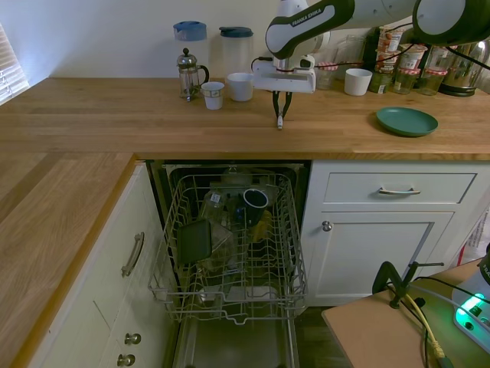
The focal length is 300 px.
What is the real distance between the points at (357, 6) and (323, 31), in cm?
8.4
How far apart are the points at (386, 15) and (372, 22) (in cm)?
3.1
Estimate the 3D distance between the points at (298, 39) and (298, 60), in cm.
18.1
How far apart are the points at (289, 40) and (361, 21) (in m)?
0.17
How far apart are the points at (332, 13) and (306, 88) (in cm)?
32.3
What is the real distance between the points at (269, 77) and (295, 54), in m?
0.18
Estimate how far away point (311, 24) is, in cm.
67.1
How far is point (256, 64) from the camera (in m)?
0.94
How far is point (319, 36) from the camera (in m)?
0.78
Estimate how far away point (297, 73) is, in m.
0.93
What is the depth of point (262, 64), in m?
0.94
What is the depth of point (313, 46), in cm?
78.7
